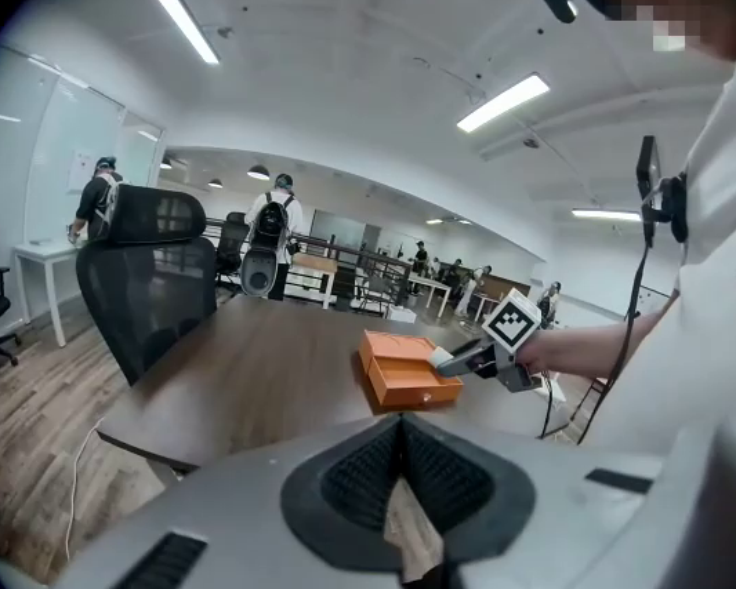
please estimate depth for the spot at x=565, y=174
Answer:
232.6 cm
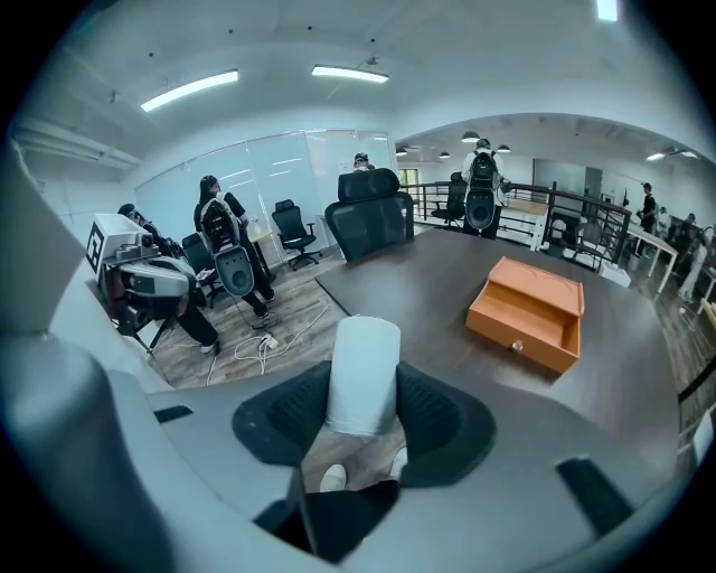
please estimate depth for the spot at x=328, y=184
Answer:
323.4 cm
